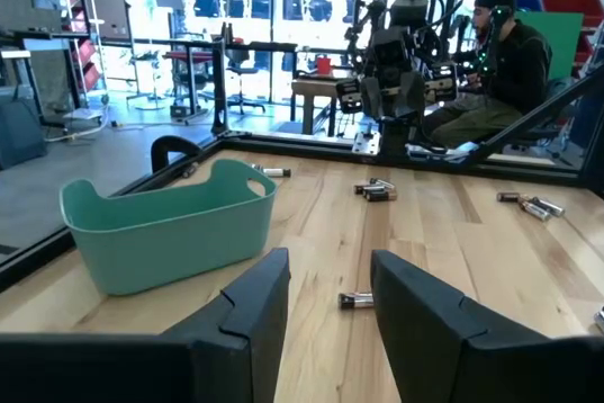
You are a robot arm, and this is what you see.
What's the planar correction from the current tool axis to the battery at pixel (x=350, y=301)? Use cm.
Go 3.6 cm to the right and 14.4 cm down.
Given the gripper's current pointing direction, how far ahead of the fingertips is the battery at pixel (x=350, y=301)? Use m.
0.191 m more.
